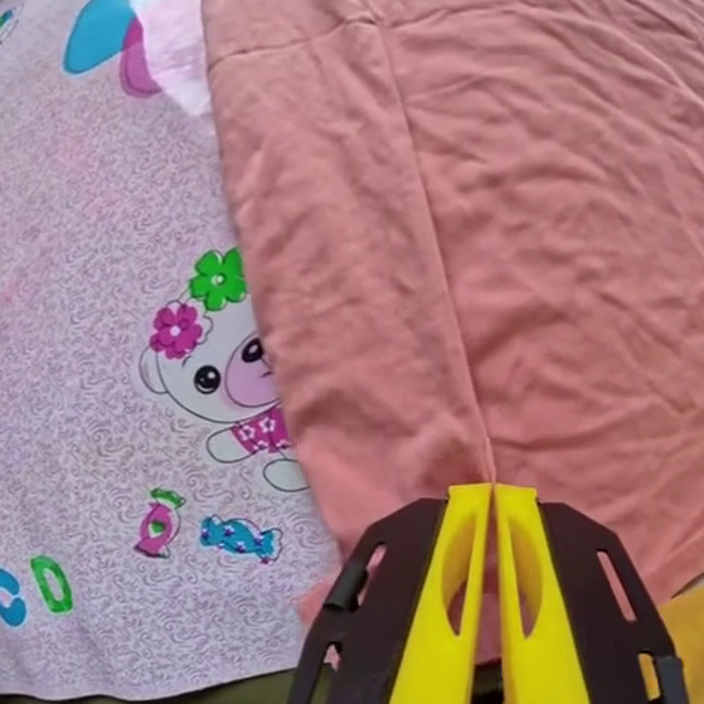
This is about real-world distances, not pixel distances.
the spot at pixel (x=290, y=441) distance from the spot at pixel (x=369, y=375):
0.062 m.
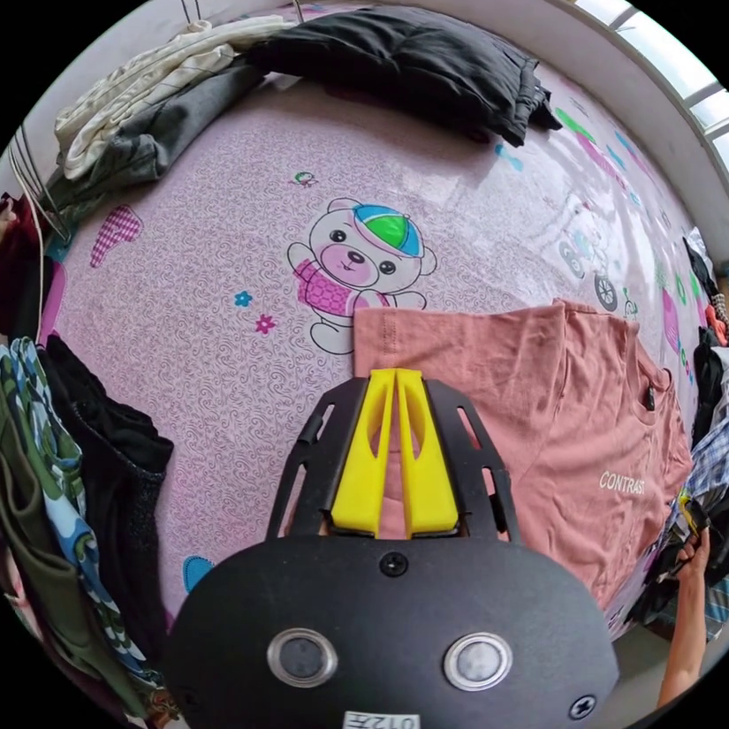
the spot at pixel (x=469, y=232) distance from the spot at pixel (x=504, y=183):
0.145 m.
